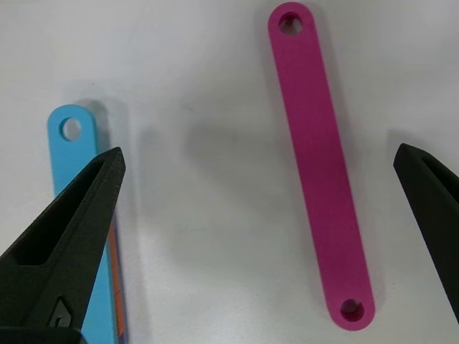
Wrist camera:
What is the depth value of the lone pink strip? Answer in a sentence.

It's roughly 5.3 inches from the lens.

The lone pink strip: how wide? Answer in a sentence.

I'd say 0.7 inches.

Can you estimate how long the lone pink strip is? Tell me briefly.

around 5.0 inches

